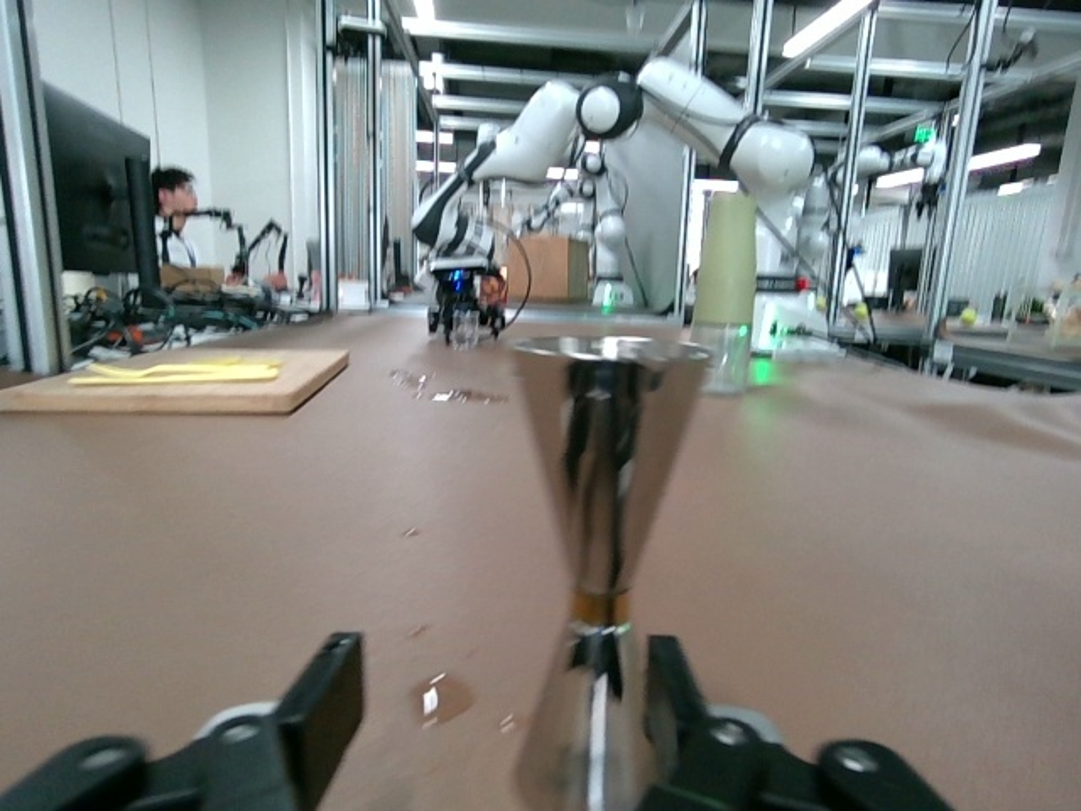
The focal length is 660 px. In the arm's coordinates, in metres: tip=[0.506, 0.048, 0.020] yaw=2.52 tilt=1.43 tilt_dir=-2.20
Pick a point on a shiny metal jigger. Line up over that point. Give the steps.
Shiny metal jigger: at (605, 558)
Going straight down, the gripper lands at: (504, 778)
Gap right in the image ≈ 0.025 m
Gap up in the image ≈ 0.003 m
Image right, in the arm's axes = (cos(yaw), sin(yaw)) = (cos(2.52), sin(2.52)) = (-0.813, 0.582)
Image up, in the arm's axes = (-sin(yaw), cos(yaw)) = (-0.582, -0.813)
Move = gap right * image right + gap up * image up = 0.025 * (-0.813, 0.582) + 0.003 * (-0.582, -0.813) = (-0.022, 0.012) m
New position = tip + move = (0.506, 0.048) + (-0.022, 0.012) = (0.484, 0.060) m
Distance to move = sqrt((-0.022)^2 + 0.012^2) = 0.025 m
Already lined up (within 0.02 m)? 0.025 >= 0.02, so no
